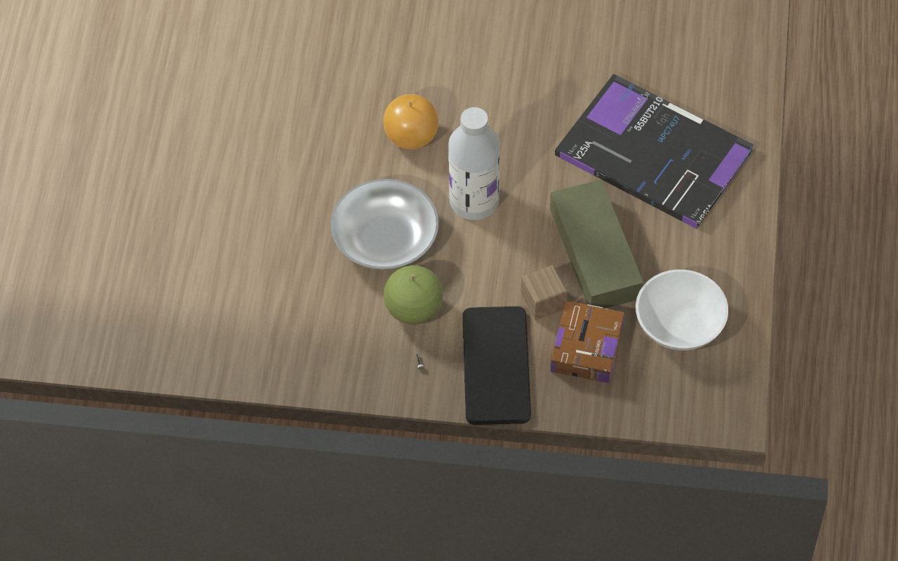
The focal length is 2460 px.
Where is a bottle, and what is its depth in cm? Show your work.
Position in the image: (474, 166)
Edge pixels: (449, 163), (499, 163)
Size in the image = 499 − 449 = 50 px
Real size ≈ 5.6 cm
Distance from the camera = focal length × real size / size in the image = 2460 × 5.6 / 50 = 275.5 cm
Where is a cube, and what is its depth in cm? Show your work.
Position in the image: (544, 292)
Edge pixels: (536, 271), (551, 313)
Size in the image = √((551 − 536)² + (313 − 271)²) = 45 px
Real size ≈ 5.1 cm
Distance from the camera = focal length × real size / size in the image = 2460 × 5.1 / 45 = 278.8 cm
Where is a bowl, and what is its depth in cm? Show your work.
Position in the image: (384, 224)
Edge pixels: (330, 224), (438, 224)
Size in the image = 438 − 330 = 108 px
Real size ≈ 12.3 cm
Distance from the camera = focal length × real size / size in the image = 2460 × 12.3 / 108 = 280.2 cm
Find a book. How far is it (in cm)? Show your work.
Position in the image: (654, 151)
Edge pixels: (583, 112), (726, 187)
Size in the image = √((726 − 583)² + (187 − 112)²) = 161 px
Real size ≈ 19.4 cm
Distance from the camera = focal length × real size / size in the image = 2460 × 19.4 / 161 = 296.4 cm
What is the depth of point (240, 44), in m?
2.980
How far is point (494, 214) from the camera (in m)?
2.844
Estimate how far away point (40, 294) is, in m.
2.792
